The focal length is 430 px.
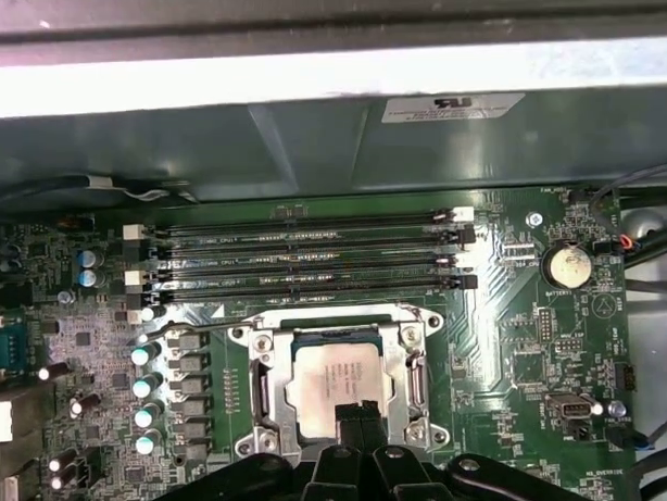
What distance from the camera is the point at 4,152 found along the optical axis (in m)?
0.122

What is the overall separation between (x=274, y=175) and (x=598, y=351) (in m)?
0.177

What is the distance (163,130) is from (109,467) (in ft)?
0.568

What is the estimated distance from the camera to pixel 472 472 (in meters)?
0.104

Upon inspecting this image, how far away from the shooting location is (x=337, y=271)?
20.6cm

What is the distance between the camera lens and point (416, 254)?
0.206 m

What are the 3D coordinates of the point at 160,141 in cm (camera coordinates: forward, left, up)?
(12.7, 5.1, 3.2)

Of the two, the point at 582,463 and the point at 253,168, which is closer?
the point at 253,168

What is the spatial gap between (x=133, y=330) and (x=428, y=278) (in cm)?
14.4

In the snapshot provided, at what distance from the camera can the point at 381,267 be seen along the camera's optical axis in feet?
0.677

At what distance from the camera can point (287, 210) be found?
8.16 inches

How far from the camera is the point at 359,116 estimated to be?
105mm

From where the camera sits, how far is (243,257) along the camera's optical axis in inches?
8.10

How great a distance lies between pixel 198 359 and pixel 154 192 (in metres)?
0.078

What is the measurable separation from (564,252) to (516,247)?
0.85 inches

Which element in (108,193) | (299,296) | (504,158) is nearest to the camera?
(504,158)

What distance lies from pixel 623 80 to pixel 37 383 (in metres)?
0.243

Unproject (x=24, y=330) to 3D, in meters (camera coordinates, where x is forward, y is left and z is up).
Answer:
(0.203, 0.148, -0.039)

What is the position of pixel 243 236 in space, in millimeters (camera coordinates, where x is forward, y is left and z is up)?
(206, 43, 7)

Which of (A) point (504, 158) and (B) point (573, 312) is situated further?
(B) point (573, 312)

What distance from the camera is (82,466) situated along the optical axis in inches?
7.65

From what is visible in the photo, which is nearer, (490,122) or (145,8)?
(145,8)

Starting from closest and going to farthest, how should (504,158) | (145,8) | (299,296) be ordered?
1. (145,8)
2. (504,158)
3. (299,296)
